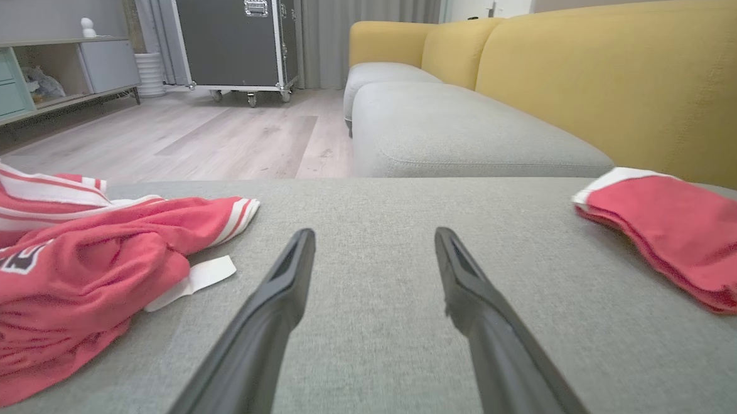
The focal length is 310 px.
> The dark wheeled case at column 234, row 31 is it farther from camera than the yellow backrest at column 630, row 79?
Yes.
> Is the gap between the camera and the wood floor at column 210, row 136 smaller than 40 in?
No.
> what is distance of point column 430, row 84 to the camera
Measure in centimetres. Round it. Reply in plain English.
Measured from the camera, point column 430, row 84 is 136 cm away.
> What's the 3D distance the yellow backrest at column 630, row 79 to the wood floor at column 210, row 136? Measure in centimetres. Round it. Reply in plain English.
The real-world distance between the yellow backrest at column 630, row 79 and the wood floor at column 210, row 136 is approximately 191 cm.
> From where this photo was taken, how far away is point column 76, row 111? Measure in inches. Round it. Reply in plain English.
The range from the camera to point column 76, row 111 is 88 in.
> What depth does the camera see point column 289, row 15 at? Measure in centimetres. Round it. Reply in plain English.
The z-distance from the camera to point column 289, row 15 is 270 cm.
